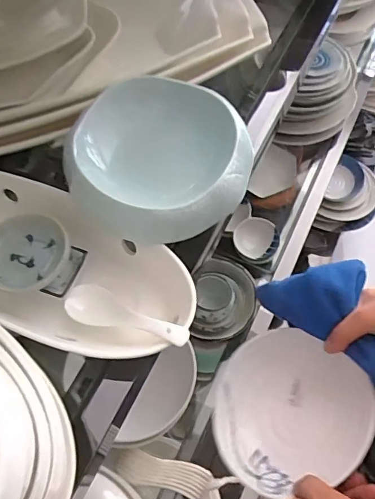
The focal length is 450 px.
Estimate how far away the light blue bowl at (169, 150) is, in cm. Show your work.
Edge pixels: (63, 160), (253, 160)
Real span parallel to the image plane ~ 19.3 cm
Apparent span = 253 - 63 = 190 px
Depth = focal length * real span / apparent span = 450 * 19.3 / 190 = 45.7 cm
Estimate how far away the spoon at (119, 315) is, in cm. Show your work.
Edge pixels: (67, 295), (186, 343)
Real span parallel to the image plane ~ 12.0 cm
Apparent span = sqrt((186 - 67)**2 + (343 - 295)**2) = 128 px
Depth = focal length * real span / apparent span = 450 * 12.0 / 128 = 42.2 cm
